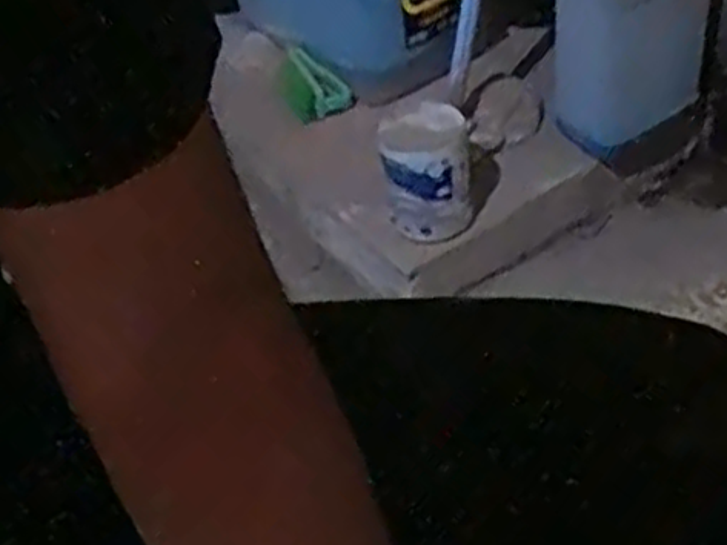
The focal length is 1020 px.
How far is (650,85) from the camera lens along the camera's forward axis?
1269 mm

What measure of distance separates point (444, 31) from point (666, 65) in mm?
281

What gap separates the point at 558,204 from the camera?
4.351ft

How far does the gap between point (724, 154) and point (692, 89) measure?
93 mm

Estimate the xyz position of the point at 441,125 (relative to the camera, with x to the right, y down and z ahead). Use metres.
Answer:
(0.088, -0.166, 1.143)

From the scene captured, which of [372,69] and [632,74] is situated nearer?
[632,74]

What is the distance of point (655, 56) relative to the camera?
125.6 cm

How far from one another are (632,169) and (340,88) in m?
0.431

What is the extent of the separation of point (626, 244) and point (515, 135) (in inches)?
8.01

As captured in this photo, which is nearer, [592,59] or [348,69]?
[592,59]

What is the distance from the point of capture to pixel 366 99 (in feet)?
4.709

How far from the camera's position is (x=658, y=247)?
129.7 centimetres

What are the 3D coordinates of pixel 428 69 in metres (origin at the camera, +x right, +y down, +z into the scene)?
(0.085, -0.267, 1.340)

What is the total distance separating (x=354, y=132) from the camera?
146.5cm

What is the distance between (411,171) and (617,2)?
0.357 meters

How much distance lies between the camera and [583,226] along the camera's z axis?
51.81 inches

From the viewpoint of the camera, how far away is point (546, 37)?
130.4 centimetres

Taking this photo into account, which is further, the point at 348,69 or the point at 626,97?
the point at 348,69

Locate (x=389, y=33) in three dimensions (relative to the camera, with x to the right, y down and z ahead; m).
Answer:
(0.036, -0.325, 1.380)

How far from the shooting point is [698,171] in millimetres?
1289

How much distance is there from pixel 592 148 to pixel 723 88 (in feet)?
0.573
